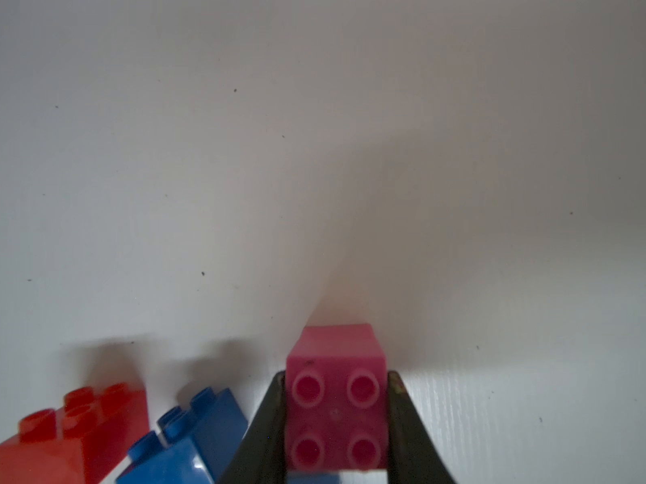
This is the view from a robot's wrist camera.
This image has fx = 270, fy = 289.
Input: If you measured from the camera, would the spot at [80, 451] or the spot at [22, 324] be closer?
A. the spot at [22, 324]
B. the spot at [80, 451]
Output: B
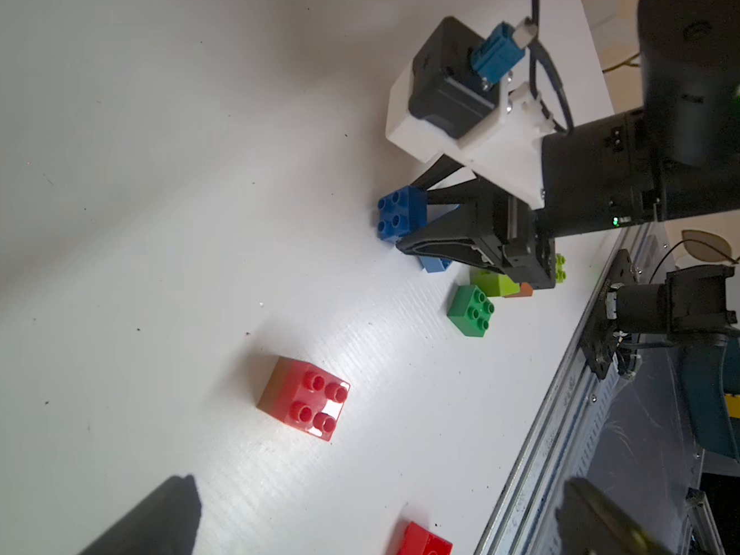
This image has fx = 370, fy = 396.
Input: If you measured from the camera, would the spot at [104, 195] or the spot at [435, 284] be closer?
A. the spot at [104, 195]
B. the spot at [435, 284]
Output: A
